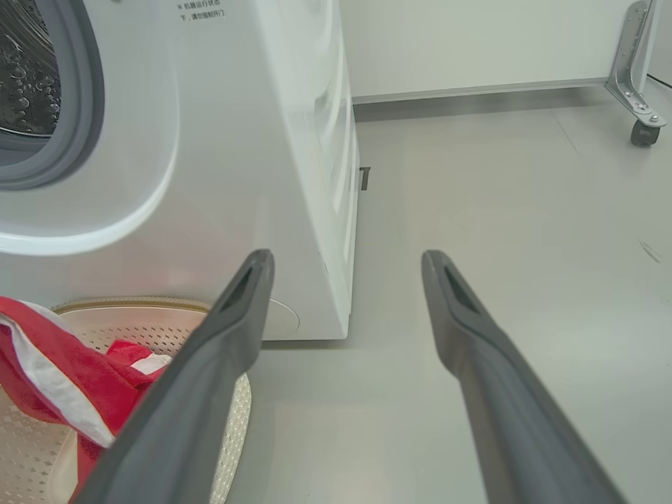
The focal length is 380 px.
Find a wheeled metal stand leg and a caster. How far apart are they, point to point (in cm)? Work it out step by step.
Wheeled metal stand leg: at (621, 85), depth ≈ 76.2 cm
Caster: at (645, 133), depth ≈ 68.6 cm
Gap in the image plane ≈ 12.7 cm
Depth gap = 76.2 - 68.6 = 7.6 cm
Distance = √(gap in the image plane² + depth gap²) = √(12.7² + 7.6²) = 14.8 cm
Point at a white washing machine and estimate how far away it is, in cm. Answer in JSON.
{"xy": [98, 135], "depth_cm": 31.1}
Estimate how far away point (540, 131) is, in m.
0.80
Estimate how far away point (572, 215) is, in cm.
61.2
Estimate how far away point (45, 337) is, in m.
0.30
